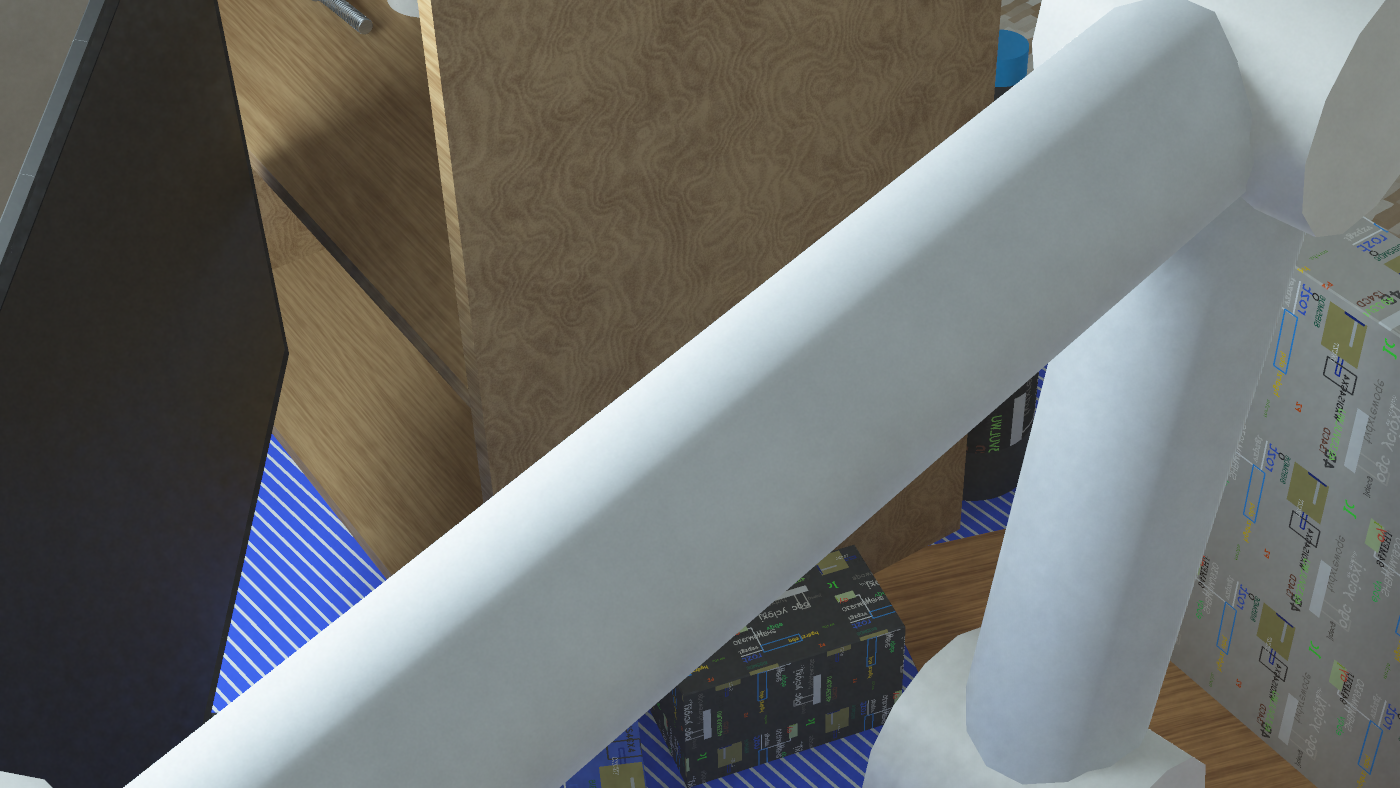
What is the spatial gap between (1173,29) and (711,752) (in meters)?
0.527

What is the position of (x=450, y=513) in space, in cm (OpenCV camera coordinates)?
(-15.1, 7.2, 127.5)

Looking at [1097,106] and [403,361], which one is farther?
[403,361]

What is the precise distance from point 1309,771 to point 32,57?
1.362 meters

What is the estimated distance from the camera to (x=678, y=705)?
3.595ft

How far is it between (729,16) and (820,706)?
0.390 m

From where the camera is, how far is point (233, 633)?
4.011 feet

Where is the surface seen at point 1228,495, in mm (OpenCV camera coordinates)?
(271, 52, 1081)

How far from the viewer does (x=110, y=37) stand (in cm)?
86.1

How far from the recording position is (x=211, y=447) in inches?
39.89

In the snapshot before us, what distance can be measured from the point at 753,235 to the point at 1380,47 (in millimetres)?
369

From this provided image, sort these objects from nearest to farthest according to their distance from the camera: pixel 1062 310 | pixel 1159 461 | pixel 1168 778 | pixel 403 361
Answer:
pixel 1062 310 < pixel 1159 461 < pixel 1168 778 < pixel 403 361

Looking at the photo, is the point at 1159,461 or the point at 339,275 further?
the point at 339,275

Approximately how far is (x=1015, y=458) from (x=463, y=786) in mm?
735

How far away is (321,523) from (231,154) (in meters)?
0.298

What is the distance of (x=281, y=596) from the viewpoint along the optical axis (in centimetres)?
124.4

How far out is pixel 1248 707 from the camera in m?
1.142

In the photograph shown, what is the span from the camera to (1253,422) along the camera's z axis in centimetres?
104.1

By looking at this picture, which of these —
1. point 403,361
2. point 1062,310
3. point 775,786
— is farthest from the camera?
point 403,361

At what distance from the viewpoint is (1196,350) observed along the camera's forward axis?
2.615 feet

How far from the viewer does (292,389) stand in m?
1.364

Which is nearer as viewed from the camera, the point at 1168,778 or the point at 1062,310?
the point at 1062,310

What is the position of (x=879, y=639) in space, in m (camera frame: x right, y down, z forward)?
(0.094, 0.129, 1.110)
